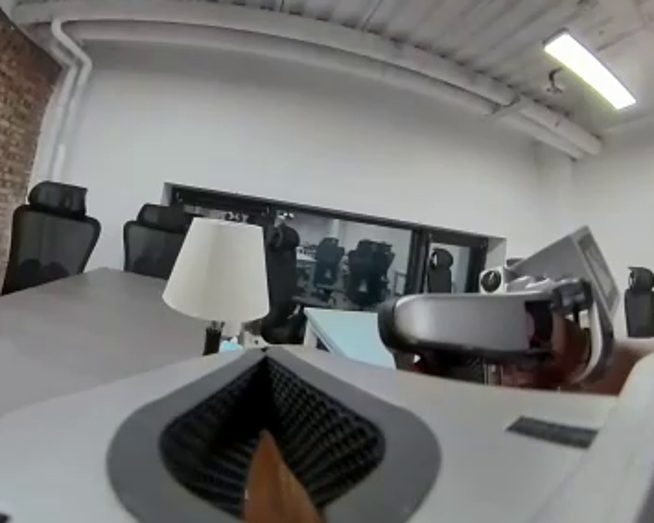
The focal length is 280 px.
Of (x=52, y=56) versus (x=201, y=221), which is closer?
(x=201, y=221)

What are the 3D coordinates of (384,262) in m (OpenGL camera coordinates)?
(0.586, -0.015, -2.937)

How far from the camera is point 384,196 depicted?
8.111 feet

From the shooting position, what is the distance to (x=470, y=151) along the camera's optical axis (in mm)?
2730

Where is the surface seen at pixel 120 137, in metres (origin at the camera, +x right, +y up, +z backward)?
(-1.664, 0.985, -1.705)

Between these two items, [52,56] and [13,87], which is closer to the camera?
[13,87]

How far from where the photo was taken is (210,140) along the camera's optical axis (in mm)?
1961

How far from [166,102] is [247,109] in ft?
2.336

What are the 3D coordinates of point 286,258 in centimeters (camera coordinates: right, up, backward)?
(-27.7, 1.6, -193.8)

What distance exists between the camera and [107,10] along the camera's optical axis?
3.177 ft

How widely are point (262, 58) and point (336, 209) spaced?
4.977 feet

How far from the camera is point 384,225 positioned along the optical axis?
2.879m

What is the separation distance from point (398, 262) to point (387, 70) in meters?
1.856

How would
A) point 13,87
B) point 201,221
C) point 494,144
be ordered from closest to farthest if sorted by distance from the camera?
point 201,221 < point 13,87 < point 494,144

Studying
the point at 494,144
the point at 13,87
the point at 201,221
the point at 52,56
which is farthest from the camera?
the point at 494,144

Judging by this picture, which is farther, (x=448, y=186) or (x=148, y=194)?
(x=448, y=186)

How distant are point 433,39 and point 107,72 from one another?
2.943 m

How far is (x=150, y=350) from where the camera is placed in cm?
61.4

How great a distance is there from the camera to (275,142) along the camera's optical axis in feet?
6.984

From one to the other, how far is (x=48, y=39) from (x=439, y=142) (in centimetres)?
361.5

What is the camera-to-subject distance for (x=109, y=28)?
114.9cm

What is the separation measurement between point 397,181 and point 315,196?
2.567ft

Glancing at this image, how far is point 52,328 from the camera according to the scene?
19.78 inches
